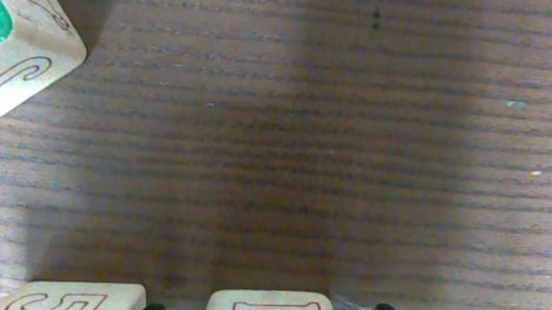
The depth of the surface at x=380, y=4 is 98 mm.
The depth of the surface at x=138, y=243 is 100 mm.
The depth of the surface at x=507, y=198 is 102 mm.
